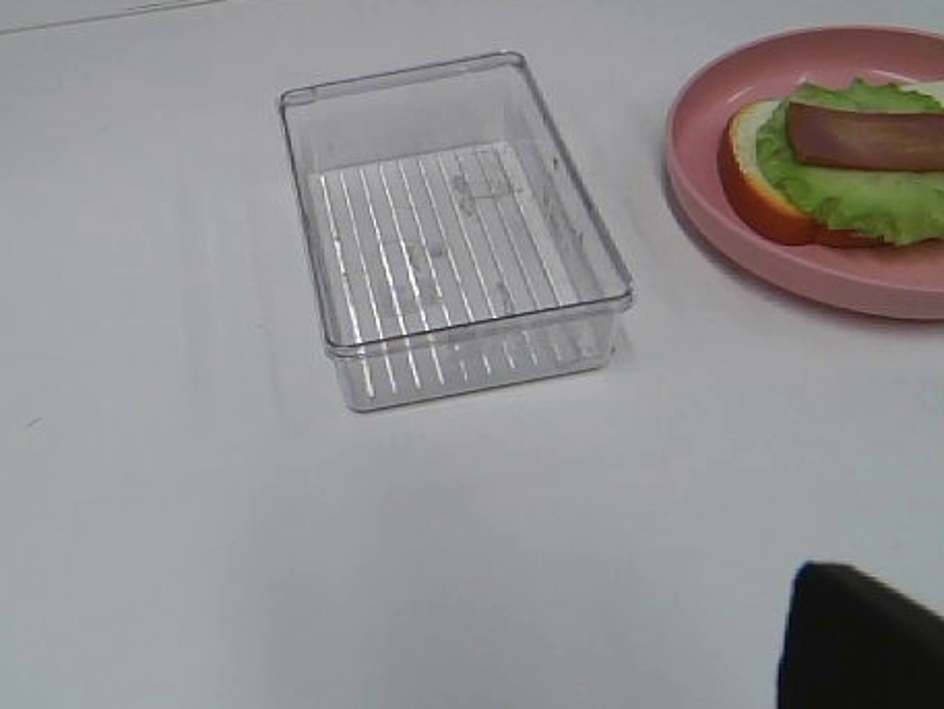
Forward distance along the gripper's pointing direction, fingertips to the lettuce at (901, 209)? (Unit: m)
About 0.369 m.
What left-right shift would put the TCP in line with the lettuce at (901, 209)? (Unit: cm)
Estimate: 25.2 cm to the right.
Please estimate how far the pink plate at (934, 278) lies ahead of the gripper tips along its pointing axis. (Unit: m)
I'd say 0.358 m.
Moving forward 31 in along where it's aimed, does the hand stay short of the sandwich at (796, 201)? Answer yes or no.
No.
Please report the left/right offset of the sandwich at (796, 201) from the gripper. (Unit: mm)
Around 207 mm to the right.
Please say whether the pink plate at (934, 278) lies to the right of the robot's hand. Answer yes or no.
Yes.
